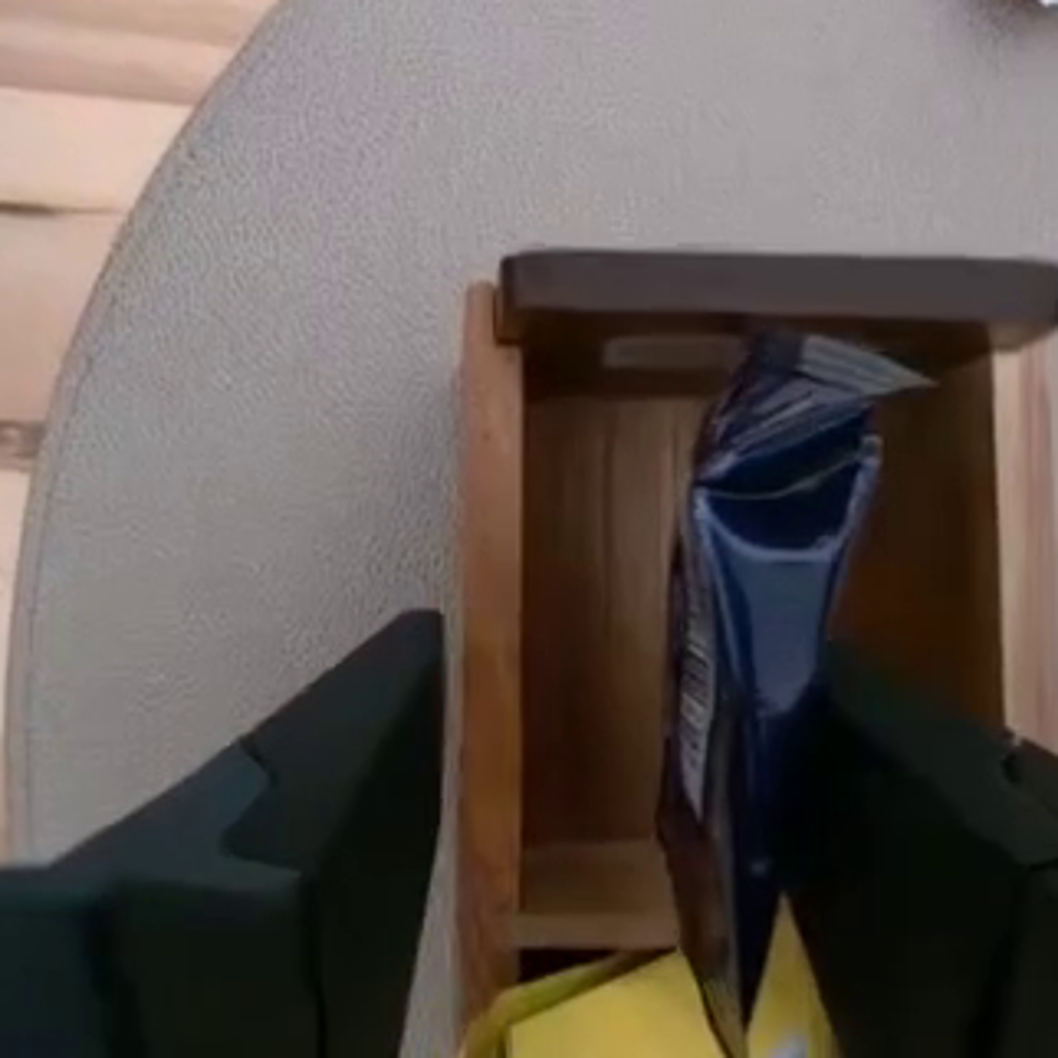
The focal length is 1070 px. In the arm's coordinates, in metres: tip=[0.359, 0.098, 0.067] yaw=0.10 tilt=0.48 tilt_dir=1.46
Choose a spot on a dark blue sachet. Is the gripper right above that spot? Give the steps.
Dark blue sachet: pixel (760, 652)
Where the gripper would land: (522, 646)
Offset right in the picture ≈ 0.005 m
Offset up in the picture ≈ 0.002 m
Picture right, in the arm's axes = (cos(yaw), sin(yaw)) = (cos(0.10), sin(0.10)) = (0.995, 0.100)
Picture up, in the arm's axes = (-sin(yaw), cos(yaw)) = (-0.100, 0.995)
Move = offset right * picture right + offset up * picture up = 0.005 * (0.995, 0.100) + 0.002 * (-0.100, 0.995) = (0.005, 0.002) m
Goal = tip + move = (0.359, 0.098) + (0.005, 0.002) = (0.364, 0.100) m
Distance to move = sqrt(0.005^2 + 0.002^2) = 0.005 m
Lined up (within 0.02 m)? 0.005 < 0.02, so yes
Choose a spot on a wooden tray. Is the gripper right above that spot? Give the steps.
Wooden tray: pixel (491, 566)
Where the gripper would land: (522, 646)
Offset right in the picture ≈ -0.009 m
Offset up in the picture ≈ 0.011 m
Picture right, in the arm's axes = (cos(yaw), sin(yaw)) = (cos(0.10), sin(0.10)) = (0.995, 0.100)
Picture up, in the arm's axes = (-sin(yaw), cos(yaw)) = (-0.100, 0.995)
Move = offset right * picture right + offset up * picture up = -0.009 * (0.995, 0.100) + 0.011 * (-0.100, 0.995) = (-0.010, 0.010) m
Goal = tip + move = (0.359, 0.098) + (-0.010, 0.010) = (0.349, 0.108) m
Distance to move = sqrt((-0.010)^2 + 0.010^2) = 0.014 m
Lined up (within 0.02 m)? 0.014 < 0.02, so yes
